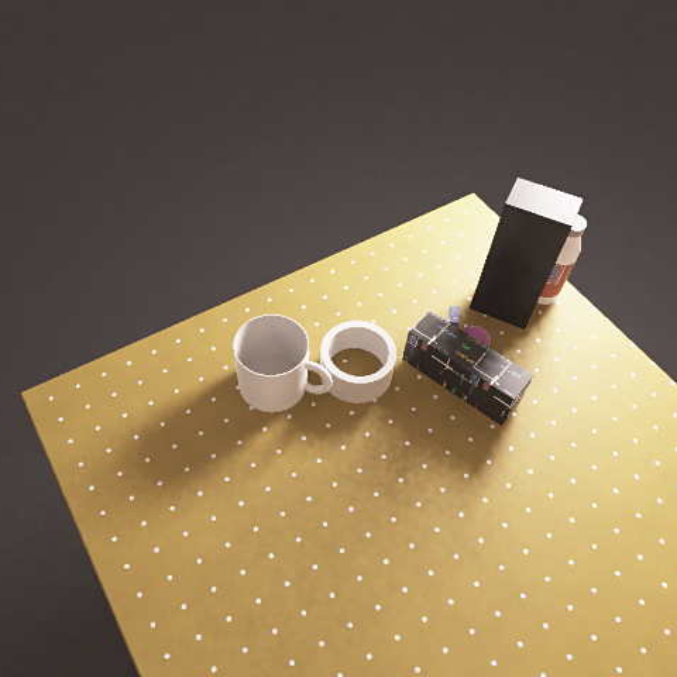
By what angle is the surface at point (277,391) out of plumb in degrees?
1°
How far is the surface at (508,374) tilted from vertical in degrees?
90°
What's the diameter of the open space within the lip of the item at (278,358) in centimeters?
8.7 cm
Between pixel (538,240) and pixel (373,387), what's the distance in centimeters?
26.3 cm
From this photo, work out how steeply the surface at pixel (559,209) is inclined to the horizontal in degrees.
0°
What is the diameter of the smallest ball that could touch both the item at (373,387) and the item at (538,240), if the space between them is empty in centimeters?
14.8 cm
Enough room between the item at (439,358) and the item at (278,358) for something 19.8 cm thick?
no
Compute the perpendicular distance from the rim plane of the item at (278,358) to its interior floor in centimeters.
8.4 cm
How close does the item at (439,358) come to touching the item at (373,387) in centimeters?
1.8 cm
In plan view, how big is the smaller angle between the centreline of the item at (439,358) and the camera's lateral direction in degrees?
39°
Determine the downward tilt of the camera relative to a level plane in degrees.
54°
